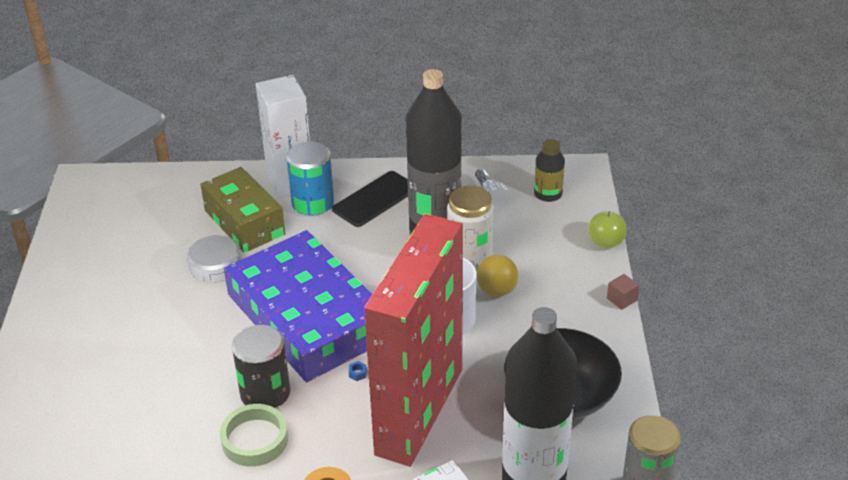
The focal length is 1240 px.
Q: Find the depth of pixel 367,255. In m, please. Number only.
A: 2.05
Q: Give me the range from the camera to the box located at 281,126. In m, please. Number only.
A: 2.08
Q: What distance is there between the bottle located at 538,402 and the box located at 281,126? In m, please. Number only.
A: 0.77
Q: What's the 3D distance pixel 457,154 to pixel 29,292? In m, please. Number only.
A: 0.72
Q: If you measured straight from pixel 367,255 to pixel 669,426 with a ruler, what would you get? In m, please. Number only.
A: 0.64
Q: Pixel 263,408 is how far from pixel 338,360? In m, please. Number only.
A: 0.14
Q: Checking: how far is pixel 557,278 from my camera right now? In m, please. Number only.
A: 2.00
